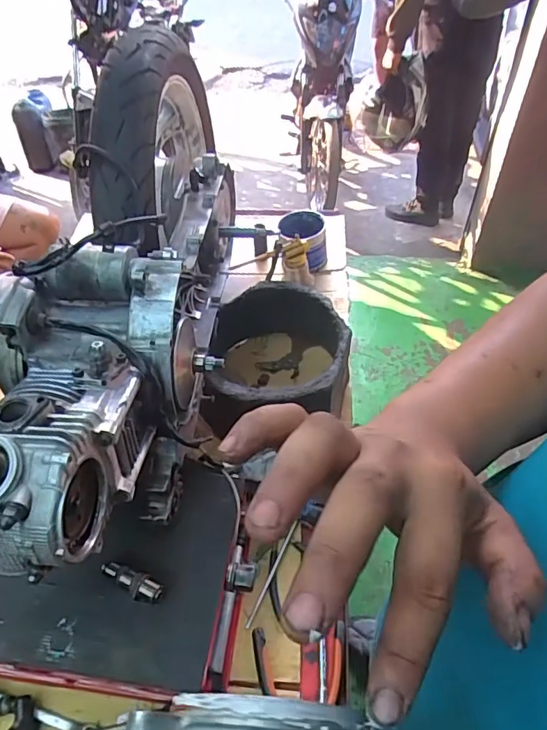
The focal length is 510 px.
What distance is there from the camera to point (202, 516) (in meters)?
0.601

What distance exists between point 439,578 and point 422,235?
2.431 metres

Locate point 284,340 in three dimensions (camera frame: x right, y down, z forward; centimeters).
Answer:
(2.2, -4.6, 96.6)

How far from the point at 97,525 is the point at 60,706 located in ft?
1.116

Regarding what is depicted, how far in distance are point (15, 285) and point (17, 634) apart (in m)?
0.352

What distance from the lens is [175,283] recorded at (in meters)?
0.529

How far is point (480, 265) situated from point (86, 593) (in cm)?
205.1

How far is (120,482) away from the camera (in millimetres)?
476

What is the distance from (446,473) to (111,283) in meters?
0.427

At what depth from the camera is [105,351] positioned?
1.498 ft

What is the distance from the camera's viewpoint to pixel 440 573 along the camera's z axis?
190 mm

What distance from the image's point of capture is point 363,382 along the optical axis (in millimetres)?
1767

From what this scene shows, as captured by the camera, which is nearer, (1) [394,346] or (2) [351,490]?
(2) [351,490]

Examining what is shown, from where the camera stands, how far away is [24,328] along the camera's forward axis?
0.499 metres

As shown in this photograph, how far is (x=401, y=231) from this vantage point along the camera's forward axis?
8.071ft

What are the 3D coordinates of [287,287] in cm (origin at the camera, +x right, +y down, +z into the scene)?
(2.6, -13.9, 90.3)

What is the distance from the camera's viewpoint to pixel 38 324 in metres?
0.508

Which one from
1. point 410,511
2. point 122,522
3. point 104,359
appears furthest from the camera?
point 122,522

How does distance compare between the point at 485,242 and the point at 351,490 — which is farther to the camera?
the point at 485,242

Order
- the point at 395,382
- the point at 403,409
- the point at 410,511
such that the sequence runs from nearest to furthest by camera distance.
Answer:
the point at 410,511 → the point at 403,409 → the point at 395,382

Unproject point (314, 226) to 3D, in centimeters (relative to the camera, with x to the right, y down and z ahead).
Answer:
(8.9, -30.2, 110.3)

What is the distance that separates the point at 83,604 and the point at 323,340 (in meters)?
0.587

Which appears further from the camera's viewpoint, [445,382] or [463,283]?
[463,283]
